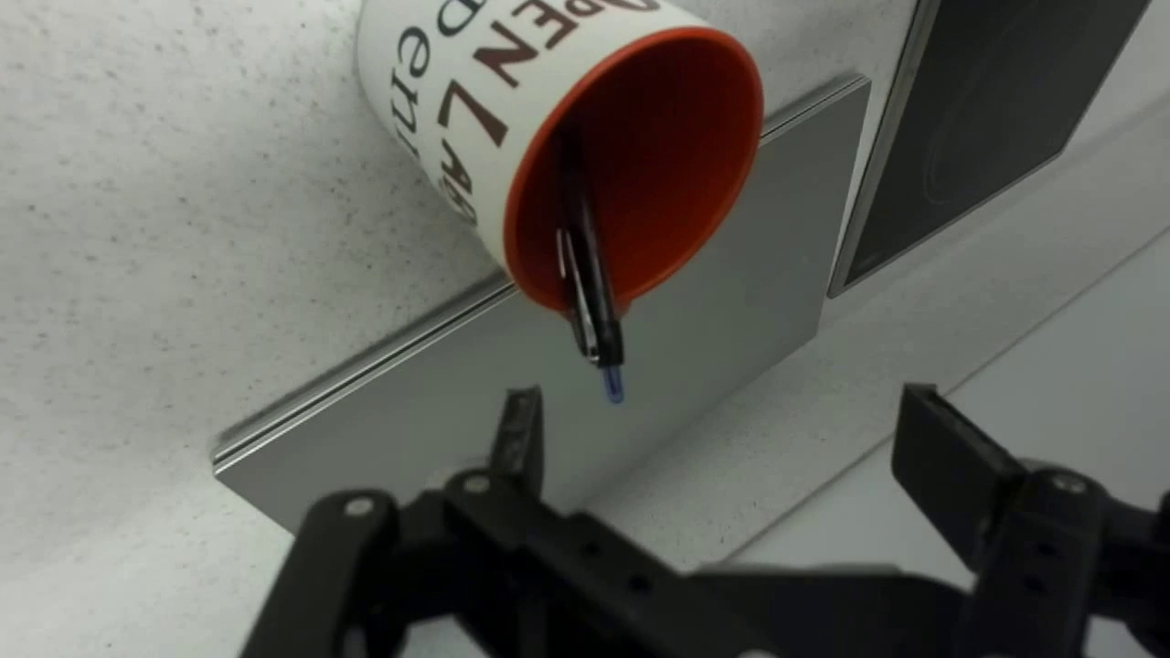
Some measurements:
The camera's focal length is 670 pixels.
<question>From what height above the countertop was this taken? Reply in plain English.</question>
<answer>It's 212 millimetres up.</answer>
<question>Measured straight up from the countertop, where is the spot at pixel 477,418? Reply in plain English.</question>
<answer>Its height is 16 millimetres.</answer>
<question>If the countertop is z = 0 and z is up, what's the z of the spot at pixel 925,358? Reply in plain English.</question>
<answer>Its height is 66 millimetres.</answer>
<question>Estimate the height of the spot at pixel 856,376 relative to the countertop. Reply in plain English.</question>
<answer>Its height is 47 millimetres.</answer>
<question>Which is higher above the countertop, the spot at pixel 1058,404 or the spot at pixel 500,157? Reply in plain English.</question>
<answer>The spot at pixel 1058,404 is higher.</answer>
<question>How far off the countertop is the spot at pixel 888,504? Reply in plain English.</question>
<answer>Its height is 137 millimetres.</answer>
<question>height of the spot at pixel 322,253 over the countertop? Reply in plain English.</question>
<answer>It's 0 millimetres up.</answer>
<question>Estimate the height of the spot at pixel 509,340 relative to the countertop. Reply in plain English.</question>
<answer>Its height is 15 millimetres.</answer>
